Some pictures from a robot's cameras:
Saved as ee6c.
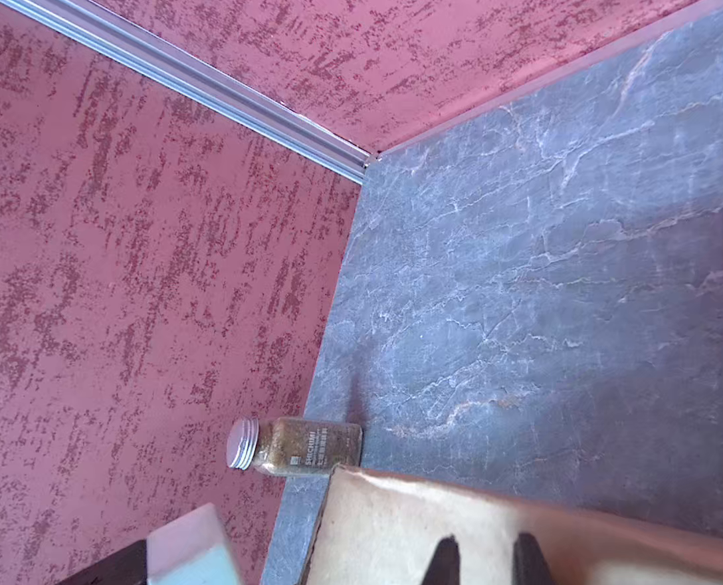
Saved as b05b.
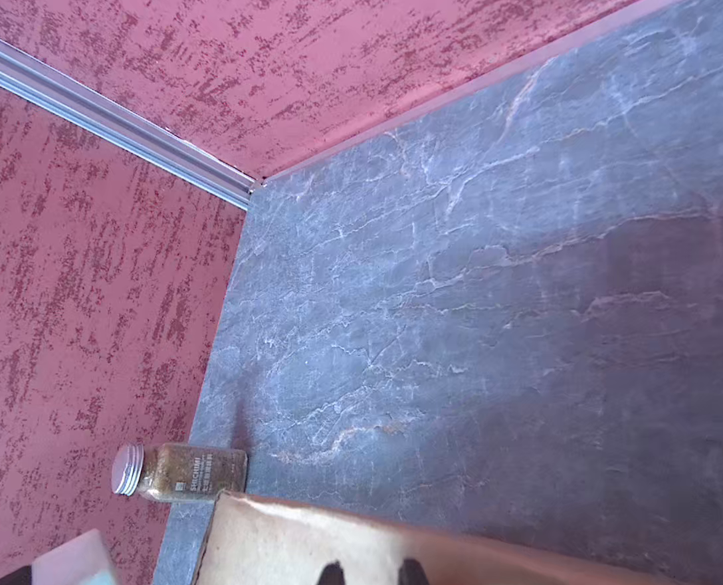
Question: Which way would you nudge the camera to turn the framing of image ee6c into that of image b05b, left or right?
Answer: right

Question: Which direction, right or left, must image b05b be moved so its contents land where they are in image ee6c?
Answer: right

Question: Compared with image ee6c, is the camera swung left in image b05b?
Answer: no

